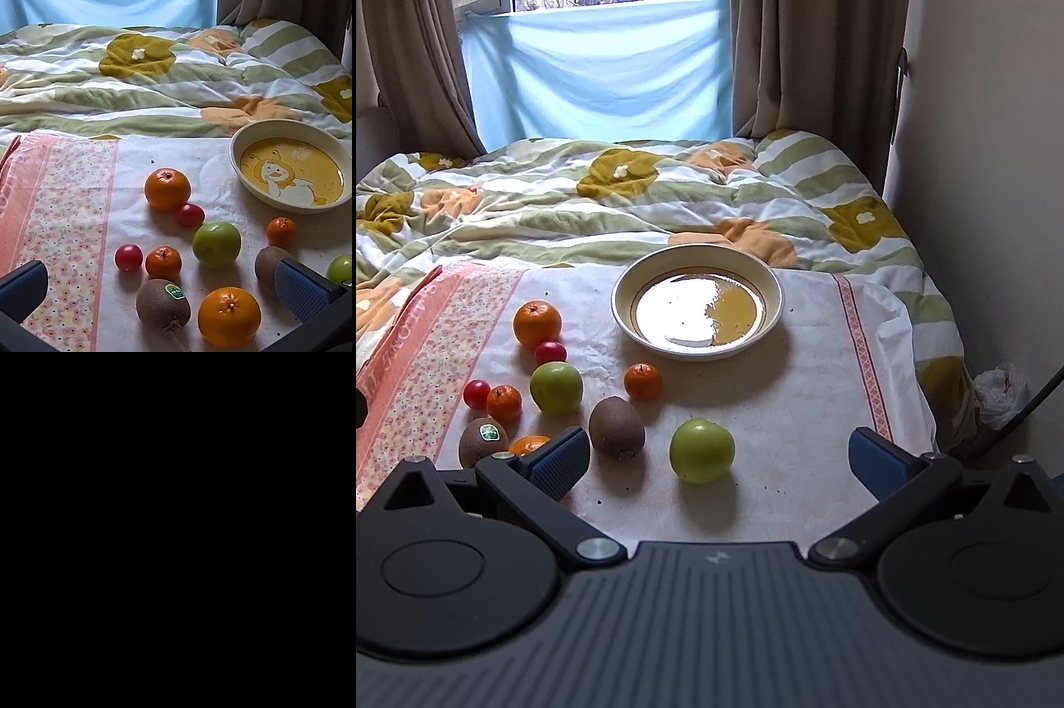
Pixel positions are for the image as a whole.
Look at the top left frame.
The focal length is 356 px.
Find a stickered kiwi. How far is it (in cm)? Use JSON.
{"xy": [164, 304], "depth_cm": 31.5}
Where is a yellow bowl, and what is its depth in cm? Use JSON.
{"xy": [348, 161], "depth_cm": 47.8}
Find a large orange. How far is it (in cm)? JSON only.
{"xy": [230, 316], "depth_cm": 29.7}
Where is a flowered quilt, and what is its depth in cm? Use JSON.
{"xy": [81, 89], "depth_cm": 96.9}
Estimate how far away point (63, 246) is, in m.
0.409
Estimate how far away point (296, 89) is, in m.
0.958
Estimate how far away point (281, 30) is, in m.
1.176
